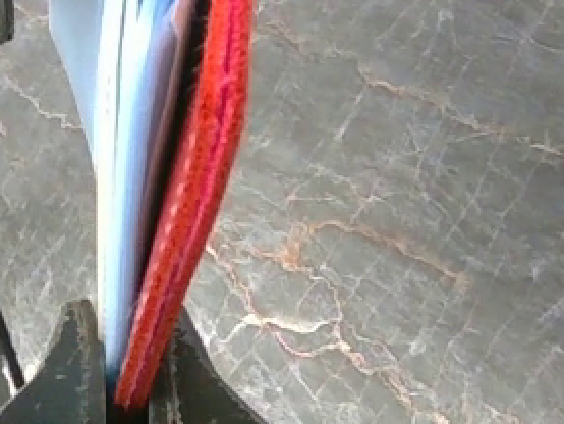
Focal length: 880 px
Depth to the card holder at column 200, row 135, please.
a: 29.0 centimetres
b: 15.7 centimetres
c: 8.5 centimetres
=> c: 8.5 centimetres
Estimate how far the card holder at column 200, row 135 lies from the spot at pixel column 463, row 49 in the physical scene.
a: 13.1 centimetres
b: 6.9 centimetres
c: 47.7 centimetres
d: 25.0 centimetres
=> d: 25.0 centimetres
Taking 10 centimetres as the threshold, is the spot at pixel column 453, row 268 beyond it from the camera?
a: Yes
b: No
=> a: Yes
